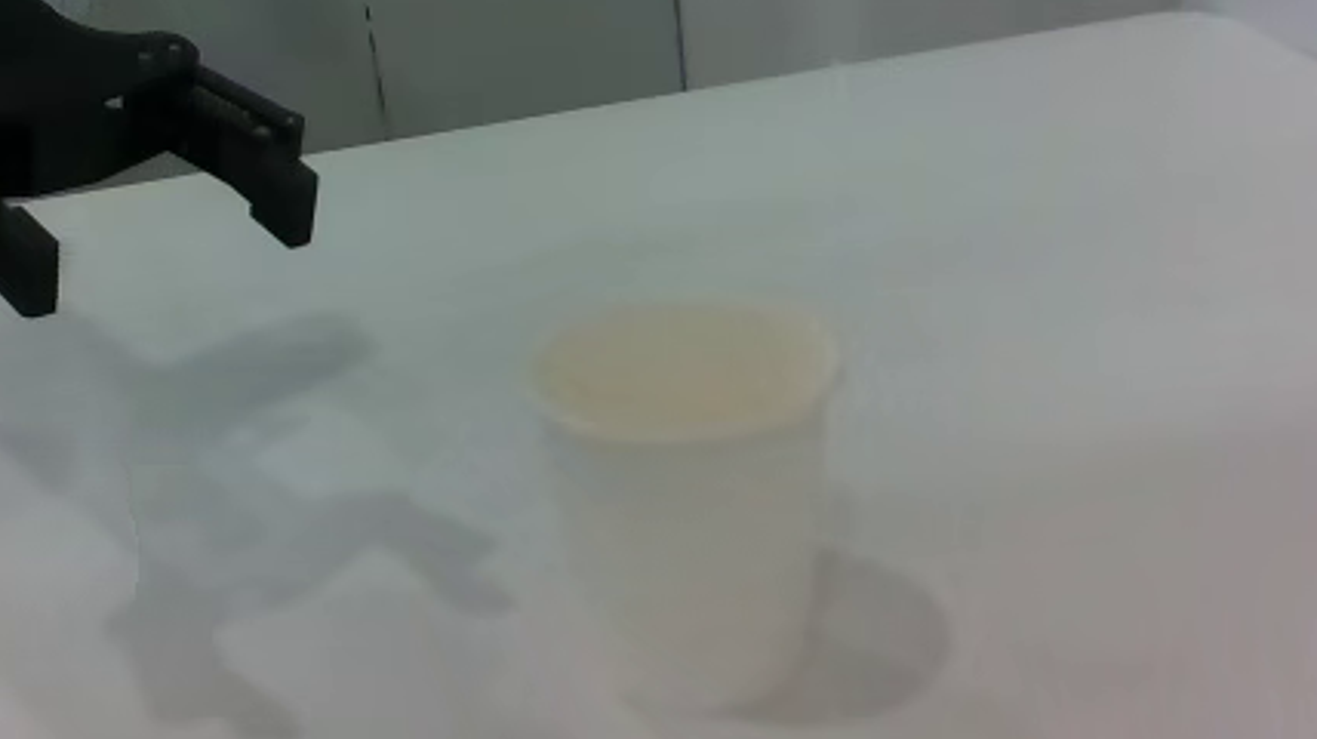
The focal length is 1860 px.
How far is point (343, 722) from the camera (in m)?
0.460
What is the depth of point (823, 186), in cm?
73.6
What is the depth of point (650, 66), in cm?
197.2
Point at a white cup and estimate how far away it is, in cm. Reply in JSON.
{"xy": [687, 438], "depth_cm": 41.2}
